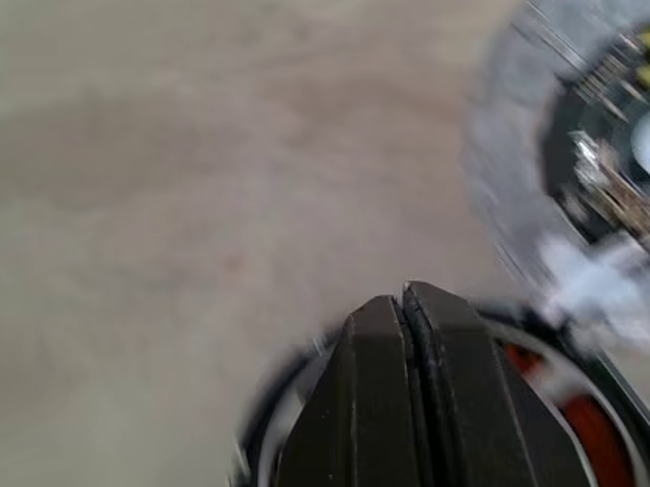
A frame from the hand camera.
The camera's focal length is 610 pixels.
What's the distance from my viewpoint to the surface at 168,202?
24.3 cm

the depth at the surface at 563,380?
13.6 cm

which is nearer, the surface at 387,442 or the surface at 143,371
the surface at 387,442

